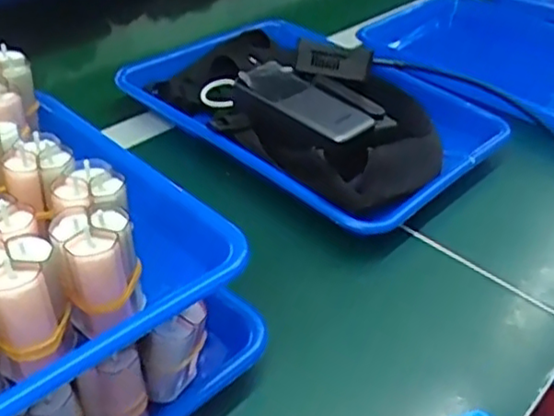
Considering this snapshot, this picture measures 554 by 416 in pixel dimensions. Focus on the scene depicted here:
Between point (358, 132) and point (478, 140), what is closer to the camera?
point (358, 132)

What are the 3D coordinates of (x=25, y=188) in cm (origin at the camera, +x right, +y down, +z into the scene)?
(-12.8, -1.0, 33.2)

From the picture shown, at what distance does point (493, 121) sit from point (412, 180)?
0.535ft

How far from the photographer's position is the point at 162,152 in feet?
2.062

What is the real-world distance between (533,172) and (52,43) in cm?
71.7

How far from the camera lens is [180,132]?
0.610m

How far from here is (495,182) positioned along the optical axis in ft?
1.958

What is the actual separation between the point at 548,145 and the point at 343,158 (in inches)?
9.37

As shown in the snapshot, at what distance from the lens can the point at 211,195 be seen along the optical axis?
1.958 feet

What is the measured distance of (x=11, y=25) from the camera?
2.918 feet

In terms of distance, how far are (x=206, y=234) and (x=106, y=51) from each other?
2.725 feet

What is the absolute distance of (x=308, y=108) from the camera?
0.562 meters

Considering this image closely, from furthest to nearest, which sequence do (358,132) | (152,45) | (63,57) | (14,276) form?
(152,45) → (63,57) → (358,132) → (14,276)

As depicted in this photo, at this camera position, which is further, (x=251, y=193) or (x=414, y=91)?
(x=414, y=91)

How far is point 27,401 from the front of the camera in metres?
0.286

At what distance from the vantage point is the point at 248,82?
0.595 meters

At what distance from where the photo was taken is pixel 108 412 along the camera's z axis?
34.3 cm

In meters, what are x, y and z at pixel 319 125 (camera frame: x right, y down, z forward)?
(0.036, -0.069, 0.547)

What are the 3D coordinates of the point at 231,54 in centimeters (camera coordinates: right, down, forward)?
(-4.9, -16.4, 69.5)

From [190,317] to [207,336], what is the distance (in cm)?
7.0

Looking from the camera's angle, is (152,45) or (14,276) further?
(152,45)

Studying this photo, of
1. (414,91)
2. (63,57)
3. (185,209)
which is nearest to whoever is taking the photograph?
(185,209)

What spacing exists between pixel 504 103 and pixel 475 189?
120mm
